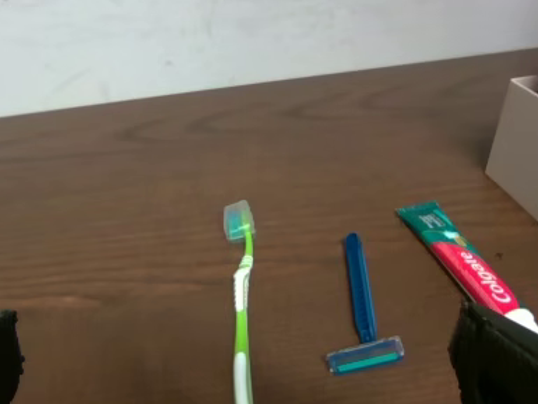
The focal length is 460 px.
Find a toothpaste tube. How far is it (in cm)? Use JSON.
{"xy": [424, 217], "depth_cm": 35.1}
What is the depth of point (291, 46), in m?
0.605
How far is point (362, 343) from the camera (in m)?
0.277
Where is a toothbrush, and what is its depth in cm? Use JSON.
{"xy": [238, 213], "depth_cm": 37.3}
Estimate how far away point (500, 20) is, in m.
0.629
